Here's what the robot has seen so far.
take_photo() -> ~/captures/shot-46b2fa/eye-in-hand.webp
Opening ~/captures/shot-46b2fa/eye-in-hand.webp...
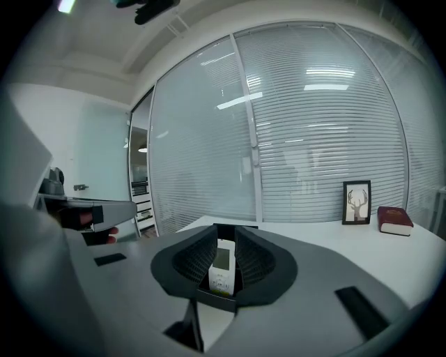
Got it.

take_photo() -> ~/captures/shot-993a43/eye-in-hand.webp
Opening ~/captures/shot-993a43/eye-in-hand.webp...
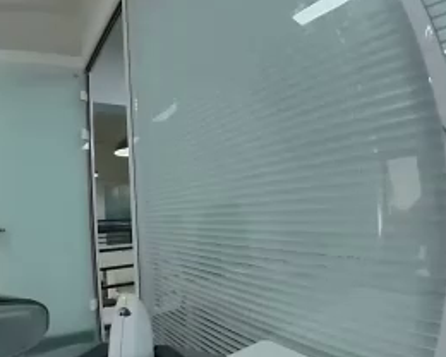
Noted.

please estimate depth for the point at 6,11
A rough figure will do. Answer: 1694 millimetres
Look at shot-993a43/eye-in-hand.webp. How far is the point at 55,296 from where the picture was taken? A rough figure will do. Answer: 1577 millimetres
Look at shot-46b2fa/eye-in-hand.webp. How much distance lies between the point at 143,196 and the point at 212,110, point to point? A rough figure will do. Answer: 2147 millimetres
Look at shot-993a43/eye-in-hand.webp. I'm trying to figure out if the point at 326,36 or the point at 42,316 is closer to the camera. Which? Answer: the point at 42,316
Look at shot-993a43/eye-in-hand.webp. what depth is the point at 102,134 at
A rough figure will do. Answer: 2042 millimetres
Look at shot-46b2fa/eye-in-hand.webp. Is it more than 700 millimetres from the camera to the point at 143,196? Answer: yes
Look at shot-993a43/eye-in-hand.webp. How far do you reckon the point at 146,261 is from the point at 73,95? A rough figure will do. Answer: 1658 millimetres
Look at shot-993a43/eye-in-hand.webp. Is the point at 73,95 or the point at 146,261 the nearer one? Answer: the point at 146,261
